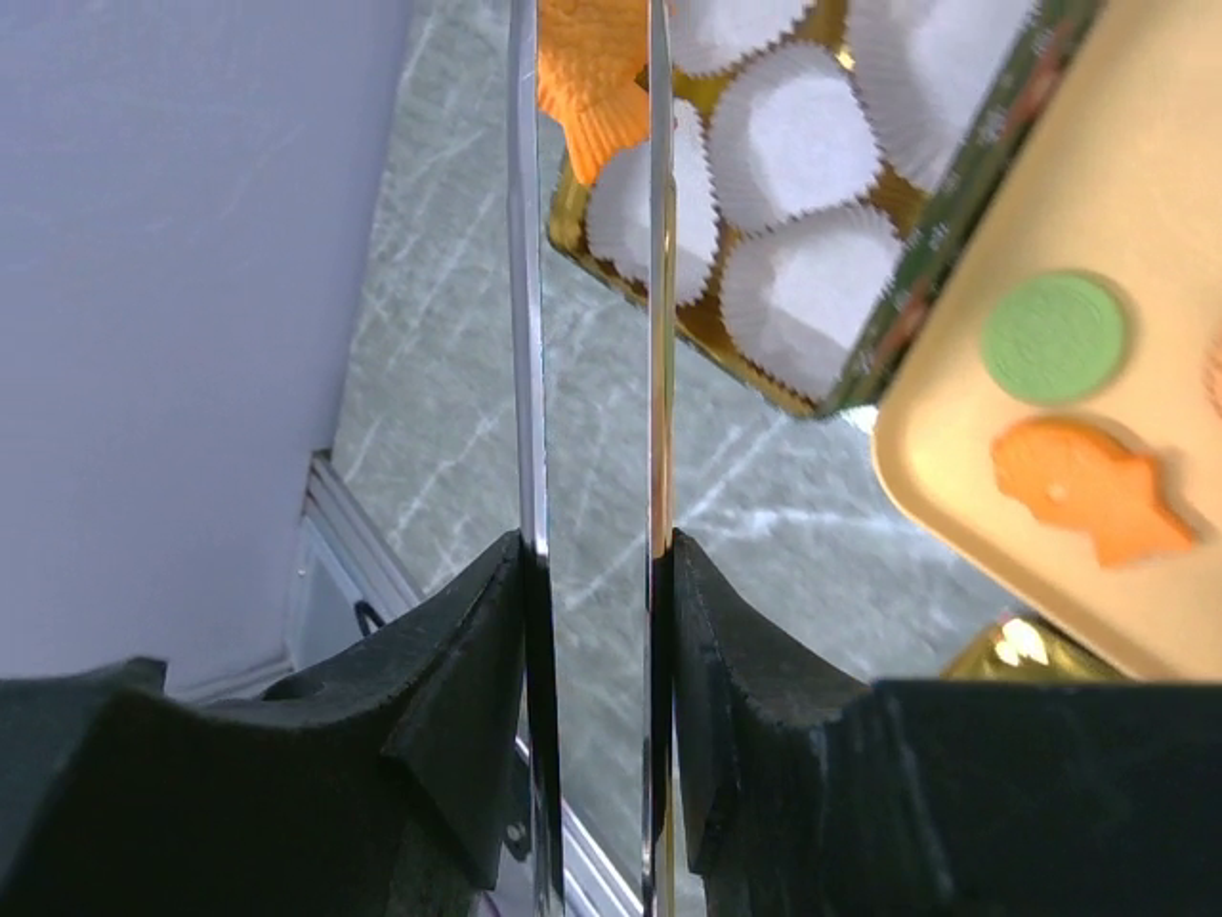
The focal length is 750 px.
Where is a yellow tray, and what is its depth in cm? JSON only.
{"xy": [1114, 190], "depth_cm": 23.8}
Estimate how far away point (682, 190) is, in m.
0.34
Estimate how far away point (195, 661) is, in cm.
76.0
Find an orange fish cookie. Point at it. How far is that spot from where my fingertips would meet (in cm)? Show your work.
Where the fingertips would meet: at (598, 548), depth ≈ 14.9 cm
Orange fish cookie: at (1079, 482), depth ≈ 24.5 cm
Forward = object depth - fingertip depth = 24.5 - 14.9 = 9.6 cm
Right of the fingertips ≈ 15.5 cm
Down from the fingertips ≈ -0.9 cm
Straight-line distance = √(forward² + right² + down²) = √(9.6² + 15.5² + (-0.9)²) = 18.3 cm
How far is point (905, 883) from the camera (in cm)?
2.9
